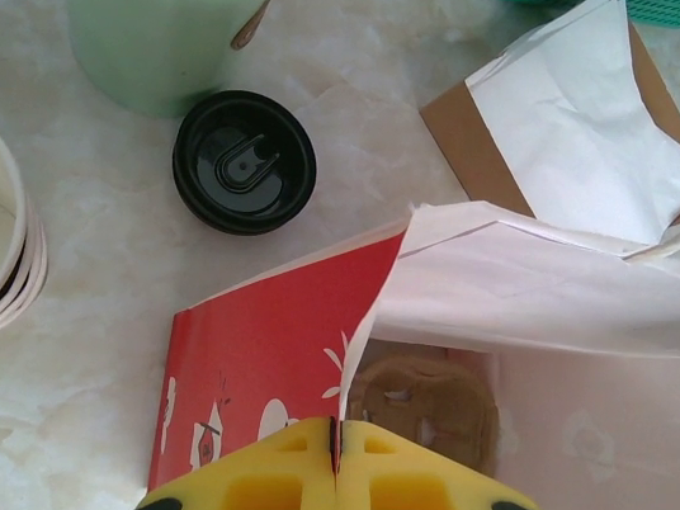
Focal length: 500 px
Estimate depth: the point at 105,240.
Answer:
304 millimetres
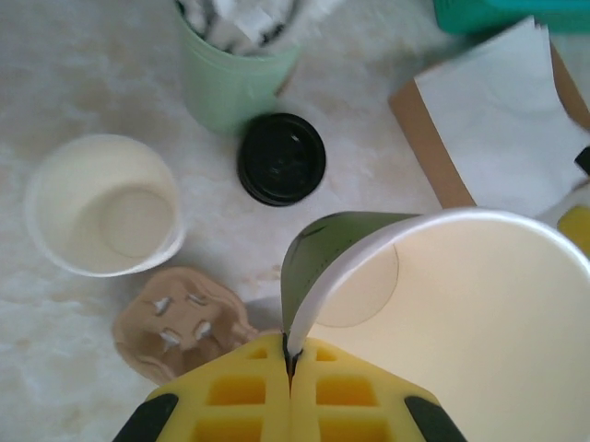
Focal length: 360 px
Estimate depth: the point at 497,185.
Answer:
413 millimetres
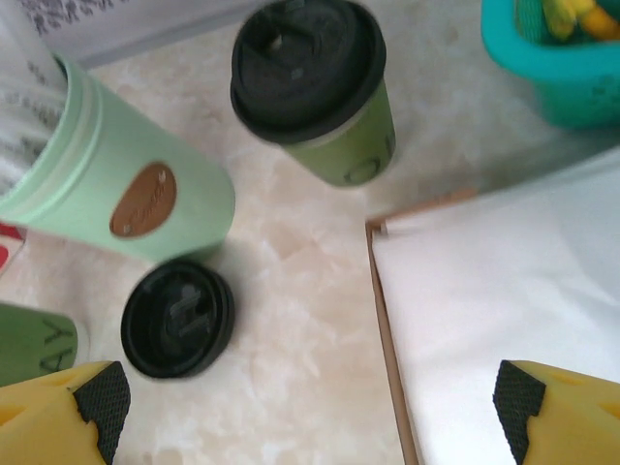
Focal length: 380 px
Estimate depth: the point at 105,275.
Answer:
374 millimetres
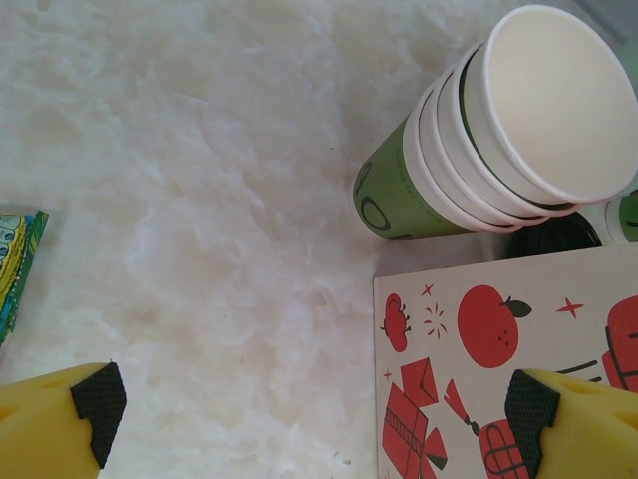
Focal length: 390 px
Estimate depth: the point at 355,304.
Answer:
283 millimetres
